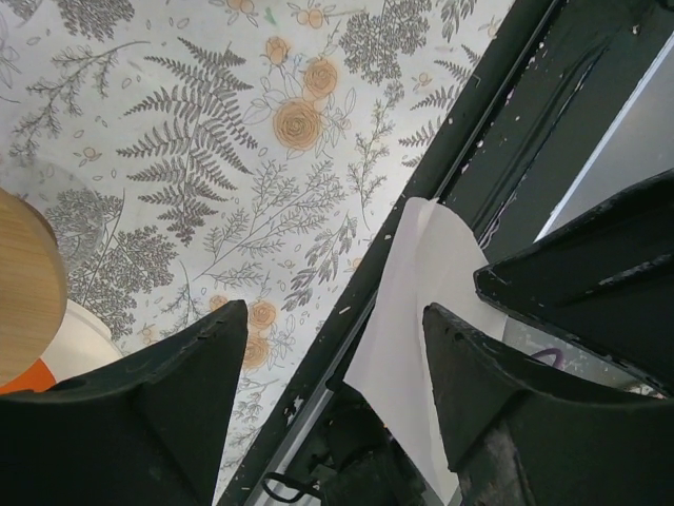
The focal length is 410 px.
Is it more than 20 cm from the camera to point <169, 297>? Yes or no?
yes
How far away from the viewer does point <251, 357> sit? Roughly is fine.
roughly 40 cm
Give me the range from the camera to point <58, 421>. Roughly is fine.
roughly 5 cm
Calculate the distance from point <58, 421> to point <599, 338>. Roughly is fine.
roughly 14 cm
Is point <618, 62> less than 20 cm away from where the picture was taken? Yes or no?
no
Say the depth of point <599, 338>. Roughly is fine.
roughly 13 cm
